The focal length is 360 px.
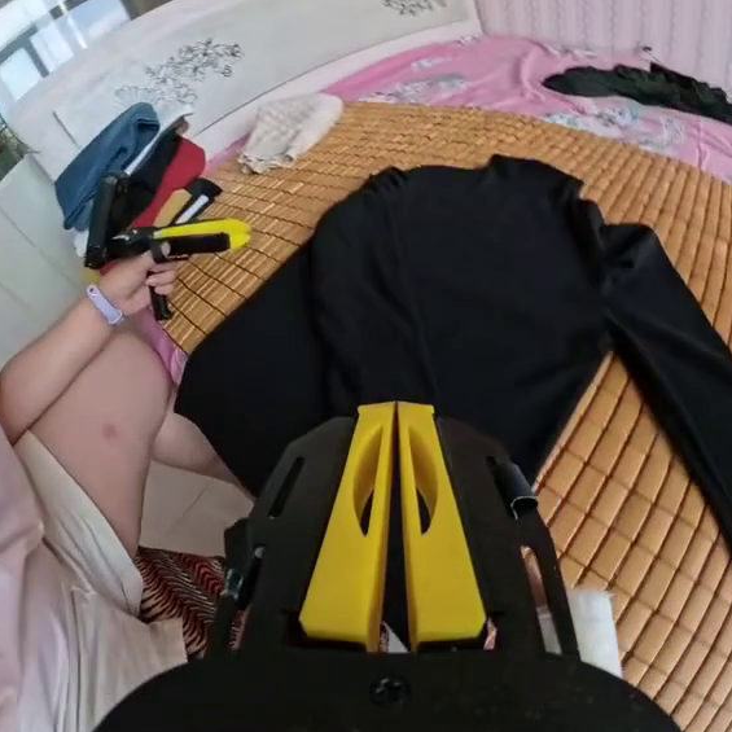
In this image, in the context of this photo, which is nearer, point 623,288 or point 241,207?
point 623,288

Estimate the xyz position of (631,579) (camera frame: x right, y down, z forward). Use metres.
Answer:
(0.239, 0.188, 0.234)

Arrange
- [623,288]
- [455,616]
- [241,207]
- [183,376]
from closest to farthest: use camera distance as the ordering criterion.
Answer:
1. [455,616]
2. [623,288]
3. [183,376]
4. [241,207]

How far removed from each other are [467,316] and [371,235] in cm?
21.8

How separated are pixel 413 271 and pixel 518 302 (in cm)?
14.9

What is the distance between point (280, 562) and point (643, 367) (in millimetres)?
420

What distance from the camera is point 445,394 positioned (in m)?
0.39

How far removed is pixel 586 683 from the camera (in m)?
0.04

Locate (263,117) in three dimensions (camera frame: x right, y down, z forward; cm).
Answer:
(-31.7, -75.7, 95.0)

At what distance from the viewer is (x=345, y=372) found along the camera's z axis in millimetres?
439

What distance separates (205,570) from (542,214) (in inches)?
31.03

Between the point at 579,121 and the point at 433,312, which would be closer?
the point at 433,312

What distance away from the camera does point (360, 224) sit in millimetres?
562

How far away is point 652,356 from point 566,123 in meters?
0.70

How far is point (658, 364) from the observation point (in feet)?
1.09

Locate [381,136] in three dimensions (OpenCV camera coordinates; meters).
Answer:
(0.031, -0.588, 0.836)

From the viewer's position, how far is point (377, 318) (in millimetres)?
465

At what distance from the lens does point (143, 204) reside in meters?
0.70

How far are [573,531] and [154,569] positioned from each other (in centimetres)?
55.0

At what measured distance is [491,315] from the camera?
0.42 meters

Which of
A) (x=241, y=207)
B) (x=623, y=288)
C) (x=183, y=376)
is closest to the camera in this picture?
(x=623, y=288)

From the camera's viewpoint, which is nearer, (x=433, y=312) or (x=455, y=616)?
(x=455, y=616)

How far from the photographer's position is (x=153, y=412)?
535 mm
